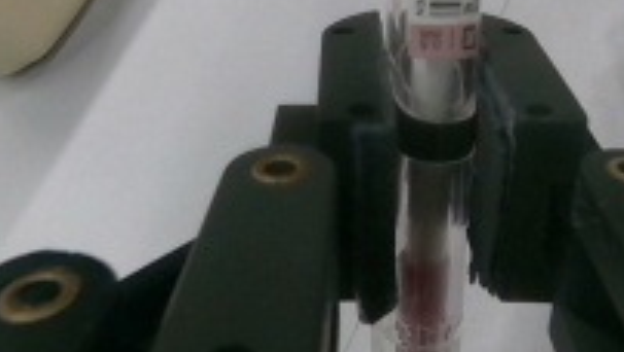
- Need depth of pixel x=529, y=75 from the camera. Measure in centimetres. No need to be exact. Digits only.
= 9
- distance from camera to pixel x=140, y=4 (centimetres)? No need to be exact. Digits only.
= 25
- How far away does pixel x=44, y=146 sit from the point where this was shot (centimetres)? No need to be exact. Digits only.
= 24
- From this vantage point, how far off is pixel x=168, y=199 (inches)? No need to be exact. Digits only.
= 8
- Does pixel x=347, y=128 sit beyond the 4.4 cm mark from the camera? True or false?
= true
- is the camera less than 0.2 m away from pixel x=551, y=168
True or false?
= true
